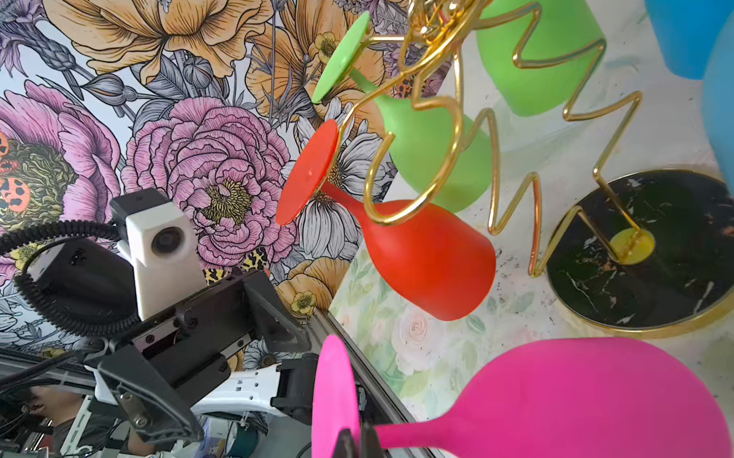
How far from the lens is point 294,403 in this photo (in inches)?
16.55

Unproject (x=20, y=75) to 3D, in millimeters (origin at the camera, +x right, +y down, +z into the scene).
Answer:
(-551, -227, 520)

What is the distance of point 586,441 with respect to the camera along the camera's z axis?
11.5 cm

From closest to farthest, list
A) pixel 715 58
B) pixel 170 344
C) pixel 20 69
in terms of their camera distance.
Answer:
1. pixel 715 58
2. pixel 170 344
3. pixel 20 69

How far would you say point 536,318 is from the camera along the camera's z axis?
0.367 metres

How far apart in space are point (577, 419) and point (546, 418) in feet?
0.038

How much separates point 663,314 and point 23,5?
896mm

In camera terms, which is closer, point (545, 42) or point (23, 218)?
point (545, 42)

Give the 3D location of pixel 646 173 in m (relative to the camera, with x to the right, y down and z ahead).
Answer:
(0.274, -0.049, 0.333)

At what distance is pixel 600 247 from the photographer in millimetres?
332

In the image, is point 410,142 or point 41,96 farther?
point 41,96

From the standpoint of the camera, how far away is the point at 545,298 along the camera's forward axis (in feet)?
1.216

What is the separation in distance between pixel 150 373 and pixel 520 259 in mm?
405

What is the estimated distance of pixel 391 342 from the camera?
21.19 inches

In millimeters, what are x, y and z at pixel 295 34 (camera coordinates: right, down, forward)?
(-149, -368, 692)

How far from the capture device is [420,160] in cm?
30.2

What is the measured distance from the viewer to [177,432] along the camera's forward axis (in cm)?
18.4

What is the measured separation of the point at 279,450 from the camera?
0.656 m

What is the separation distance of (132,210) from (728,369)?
430mm

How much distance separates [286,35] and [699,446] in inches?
30.44

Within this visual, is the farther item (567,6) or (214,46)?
(214,46)

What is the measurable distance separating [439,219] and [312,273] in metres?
0.584

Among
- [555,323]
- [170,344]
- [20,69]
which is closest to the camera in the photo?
[170,344]
